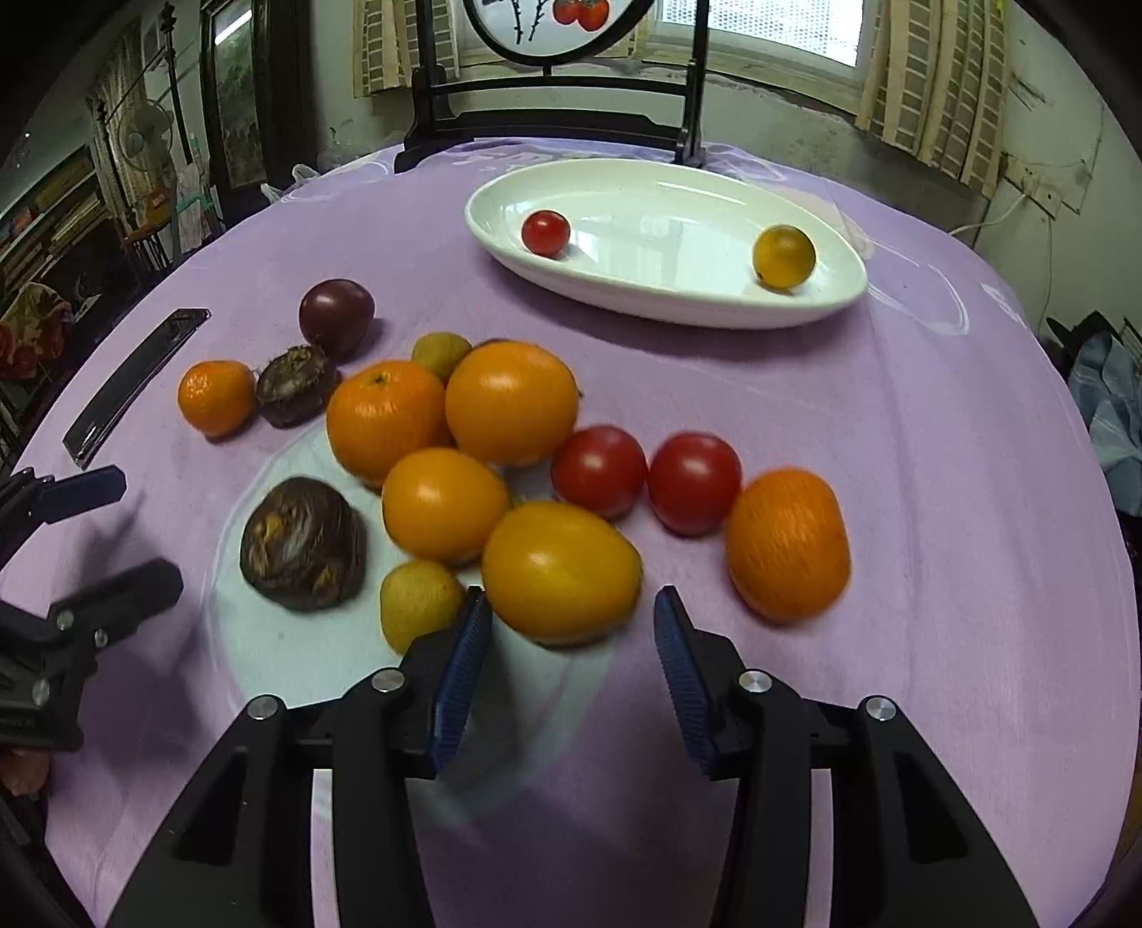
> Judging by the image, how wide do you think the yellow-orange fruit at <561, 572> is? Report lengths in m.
I'd say 0.042m.
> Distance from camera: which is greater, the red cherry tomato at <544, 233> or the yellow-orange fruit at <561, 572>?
Looks like the red cherry tomato.
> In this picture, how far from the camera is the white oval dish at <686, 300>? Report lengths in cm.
The white oval dish at <686, 300> sits about 16.0cm away.
